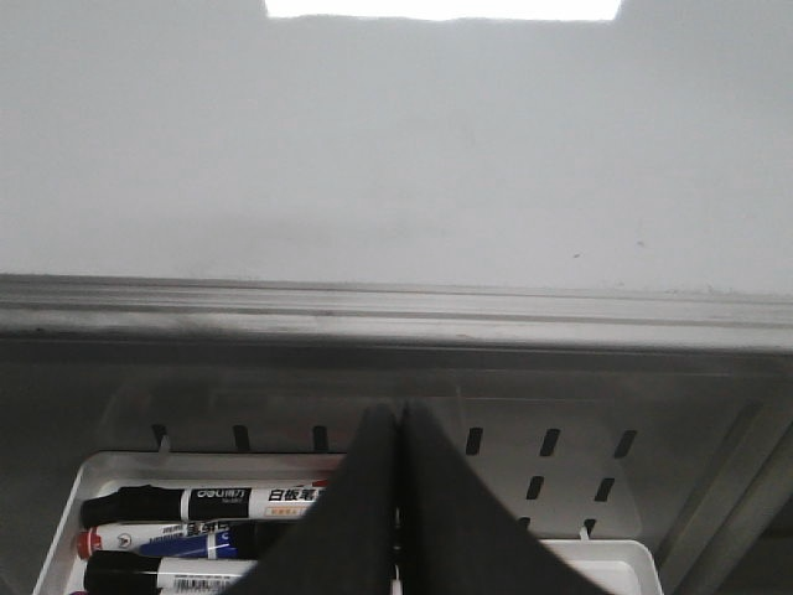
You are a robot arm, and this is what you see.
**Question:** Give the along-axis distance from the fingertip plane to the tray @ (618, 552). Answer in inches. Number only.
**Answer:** 7.3

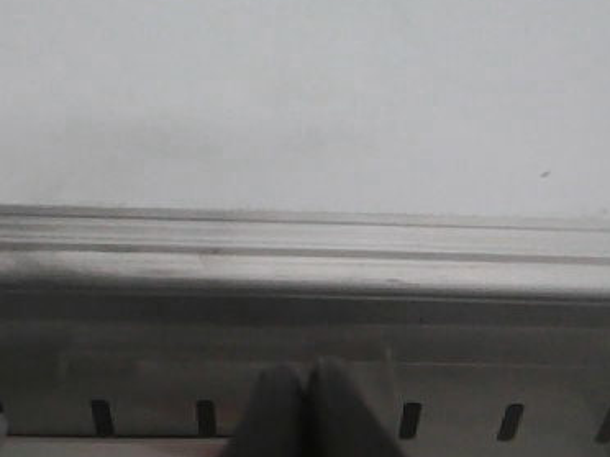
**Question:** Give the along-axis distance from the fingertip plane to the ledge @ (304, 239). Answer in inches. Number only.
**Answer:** 3.2

